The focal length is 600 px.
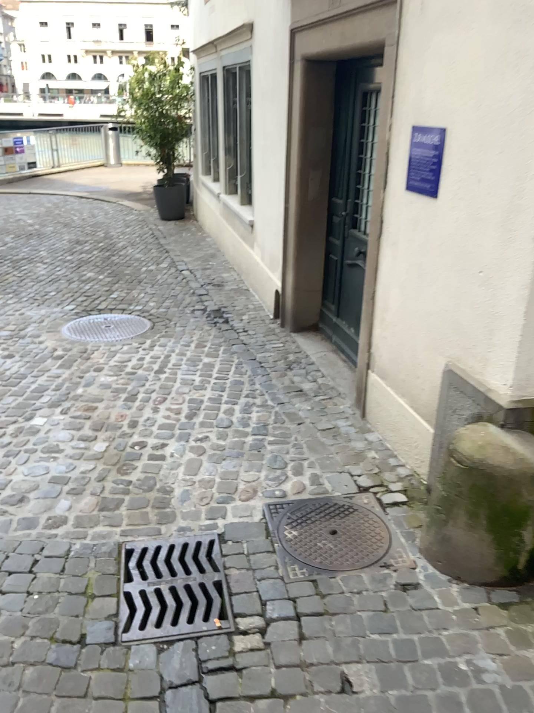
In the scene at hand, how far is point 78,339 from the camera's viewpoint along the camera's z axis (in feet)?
15.0

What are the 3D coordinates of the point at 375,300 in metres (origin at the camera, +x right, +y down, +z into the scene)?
(0.57, -0.25, 3.11)

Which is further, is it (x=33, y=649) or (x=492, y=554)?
(x=492, y=554)

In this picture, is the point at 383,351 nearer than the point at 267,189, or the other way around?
the point at 383,351

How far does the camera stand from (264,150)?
16.1 feet

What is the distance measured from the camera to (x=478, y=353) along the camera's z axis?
2.29 metres

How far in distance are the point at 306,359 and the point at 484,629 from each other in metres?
2.55

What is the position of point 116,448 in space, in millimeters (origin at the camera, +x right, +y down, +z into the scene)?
(-774, 517, 3100)

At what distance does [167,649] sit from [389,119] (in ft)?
7.59

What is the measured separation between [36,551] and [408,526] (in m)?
1.51

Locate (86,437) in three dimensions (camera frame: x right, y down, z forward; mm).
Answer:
(-959, 472, 3189)

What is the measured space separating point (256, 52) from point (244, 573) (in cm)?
426

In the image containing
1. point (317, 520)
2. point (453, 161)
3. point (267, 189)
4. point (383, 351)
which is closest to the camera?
point (453, 161)

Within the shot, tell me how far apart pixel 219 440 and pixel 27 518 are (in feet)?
3.49

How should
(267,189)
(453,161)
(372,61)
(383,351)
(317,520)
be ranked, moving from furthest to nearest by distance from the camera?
(267,189), (372,61), (383,351), (317,520), (453,161)

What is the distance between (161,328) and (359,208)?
6.27 ft

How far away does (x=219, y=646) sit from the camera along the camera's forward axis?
1.93 metres

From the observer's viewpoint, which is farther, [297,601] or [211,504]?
[211,504]

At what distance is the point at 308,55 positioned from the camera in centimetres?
387

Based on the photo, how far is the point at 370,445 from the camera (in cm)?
318

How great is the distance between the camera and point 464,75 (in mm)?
2242

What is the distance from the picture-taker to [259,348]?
4.53 m

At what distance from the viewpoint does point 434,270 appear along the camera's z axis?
2557 millimetres
